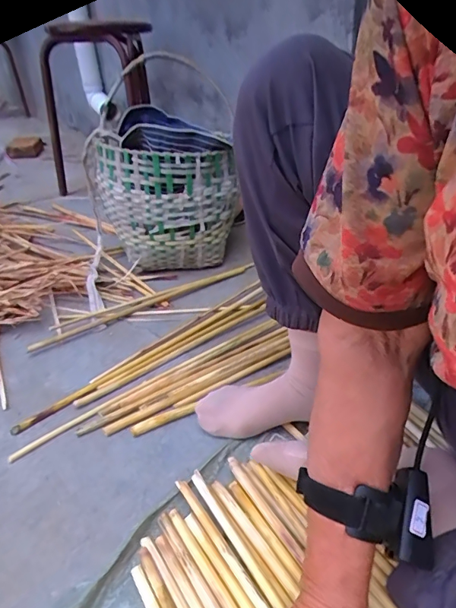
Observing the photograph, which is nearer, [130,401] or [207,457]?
[207,457]

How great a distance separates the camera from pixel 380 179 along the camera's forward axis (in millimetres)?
240

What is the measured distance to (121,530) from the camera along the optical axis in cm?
44.6

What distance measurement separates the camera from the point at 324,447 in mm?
327

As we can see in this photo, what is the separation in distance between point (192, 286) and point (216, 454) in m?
0.42

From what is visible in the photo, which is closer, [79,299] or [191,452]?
[191,452]

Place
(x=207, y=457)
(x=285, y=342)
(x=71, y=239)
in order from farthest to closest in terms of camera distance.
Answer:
1. (x=71, y=239)
2. (x=285, y=342)
3. (x=207, y=457)

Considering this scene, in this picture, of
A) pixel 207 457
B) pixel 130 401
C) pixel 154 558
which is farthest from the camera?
pixel 130 401

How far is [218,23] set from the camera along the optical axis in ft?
3.72

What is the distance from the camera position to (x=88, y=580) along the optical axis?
0.40m

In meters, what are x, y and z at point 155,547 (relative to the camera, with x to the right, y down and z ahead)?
(-0.069, 0.230, 0.414)

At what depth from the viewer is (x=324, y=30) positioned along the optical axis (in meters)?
0.84

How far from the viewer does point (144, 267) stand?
898 mm

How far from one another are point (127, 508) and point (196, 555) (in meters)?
0.10

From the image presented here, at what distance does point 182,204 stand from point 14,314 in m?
0.35

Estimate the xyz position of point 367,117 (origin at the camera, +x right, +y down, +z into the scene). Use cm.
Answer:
(7.6, -10.2, 24.0)

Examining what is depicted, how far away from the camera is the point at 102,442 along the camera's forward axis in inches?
21.40

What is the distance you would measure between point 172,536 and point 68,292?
0.52 meters

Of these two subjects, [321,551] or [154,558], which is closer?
[321,551]

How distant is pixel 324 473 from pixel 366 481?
3.0cm

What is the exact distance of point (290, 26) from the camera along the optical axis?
88.4 cm

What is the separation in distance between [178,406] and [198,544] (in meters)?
0.19

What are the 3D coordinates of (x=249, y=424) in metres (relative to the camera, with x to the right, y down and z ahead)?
(0.026, 0.147, 0.533)
